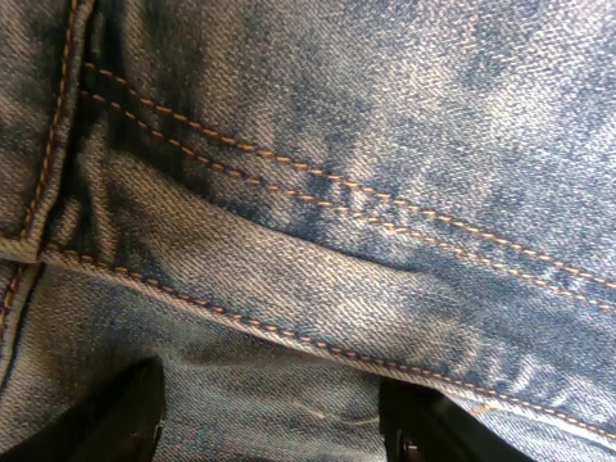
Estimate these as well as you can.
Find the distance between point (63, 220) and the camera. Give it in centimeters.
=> 7.1 centimeters.
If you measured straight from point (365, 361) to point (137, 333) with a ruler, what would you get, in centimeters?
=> 4.5 centimeters.
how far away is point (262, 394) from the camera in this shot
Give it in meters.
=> 0.091 meters.
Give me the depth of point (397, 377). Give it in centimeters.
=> 8.5 centimeters.
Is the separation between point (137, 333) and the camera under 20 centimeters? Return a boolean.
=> True
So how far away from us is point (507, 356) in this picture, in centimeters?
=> 8.8 centimeters.
